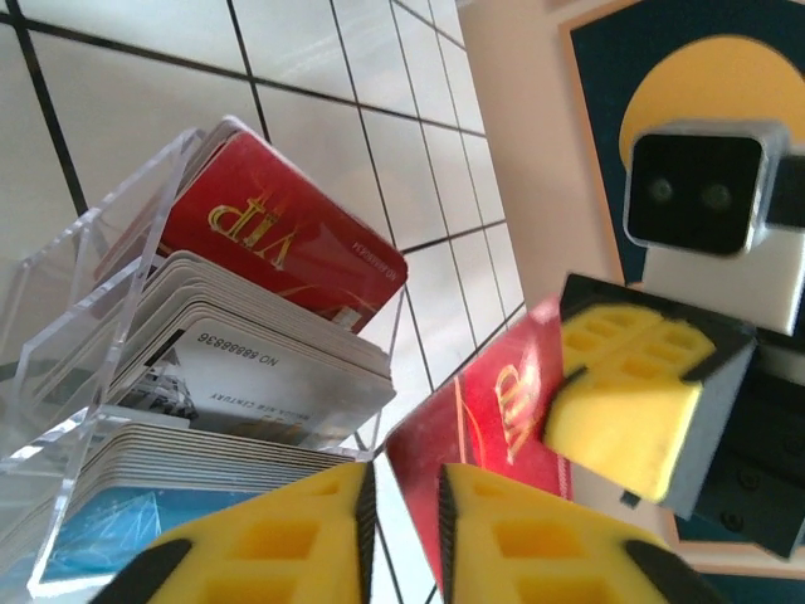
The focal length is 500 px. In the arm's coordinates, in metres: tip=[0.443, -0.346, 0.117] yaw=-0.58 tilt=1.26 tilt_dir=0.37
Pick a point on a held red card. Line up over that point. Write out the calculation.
Held red card: pixel (484, 428)
Going straight down, the gripper lands at: (394, 486)
Gap right in the image ≈ 0.015 m
Gap up in the image ≈ 0.012 m
Image right, in the arm's axes = (cos(yaw), sin(yaw)) = (cos(-0.58), sin(-0.58)) = (0.836, -0.548)
Image up, in the arm's axes = (-sin(yaw), cos(yaw)) = (0.548, 0.836)
Move = gap right × image right + gap up × image up = 0.015 × (0.836, -0.548) + 0.012 × (0.548, 0.836) = (0.019, 0.002) m
Goal = tip + move = (0.443, -0.346) + (0.019, 0.002) = (0.462, -0.344) m
Distance to move = √(0.019² + 0.002²) = 0.019 m
Already lined up (within 0.02 m)? 0.019 < 0.02, so yes
